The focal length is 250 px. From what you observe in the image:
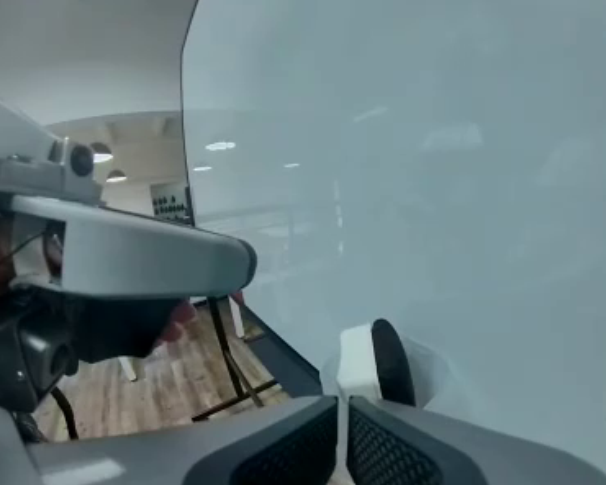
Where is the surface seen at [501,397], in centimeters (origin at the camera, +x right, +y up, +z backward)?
(10.9, -8.4, -9.3)

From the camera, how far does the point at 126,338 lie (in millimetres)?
118

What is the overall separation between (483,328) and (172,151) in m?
5.153

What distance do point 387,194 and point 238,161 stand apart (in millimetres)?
310

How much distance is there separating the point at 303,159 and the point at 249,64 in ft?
0.658

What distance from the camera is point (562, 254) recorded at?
7.0 centimetres

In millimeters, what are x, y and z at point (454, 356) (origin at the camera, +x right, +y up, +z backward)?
(91, -68, -122)

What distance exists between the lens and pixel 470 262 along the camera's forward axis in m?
0.111

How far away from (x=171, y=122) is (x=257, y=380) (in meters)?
4.519

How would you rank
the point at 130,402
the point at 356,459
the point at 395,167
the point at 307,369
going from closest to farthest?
the point at 356,459, the point at 395,167, the point at 307,369, the point at 130,402

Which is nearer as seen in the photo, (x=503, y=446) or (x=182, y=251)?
(x=503, y=446)

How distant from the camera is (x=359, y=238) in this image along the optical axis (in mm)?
187

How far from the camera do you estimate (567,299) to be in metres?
0.067

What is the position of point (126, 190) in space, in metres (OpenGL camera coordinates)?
(-3.236, 1.012, -4.249)

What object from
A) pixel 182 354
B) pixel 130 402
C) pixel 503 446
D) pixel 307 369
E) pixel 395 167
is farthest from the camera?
pixel 182 354

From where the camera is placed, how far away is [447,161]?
0.381 ft

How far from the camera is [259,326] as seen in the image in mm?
441

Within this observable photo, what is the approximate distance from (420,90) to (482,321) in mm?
134

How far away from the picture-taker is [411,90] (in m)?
0.127

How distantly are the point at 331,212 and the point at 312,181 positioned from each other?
0.133ft

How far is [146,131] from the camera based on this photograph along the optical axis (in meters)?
3.982

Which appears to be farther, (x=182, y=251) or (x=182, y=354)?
(x=182, y=354)

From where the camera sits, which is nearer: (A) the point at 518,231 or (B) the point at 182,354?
(A) the point at 518,231
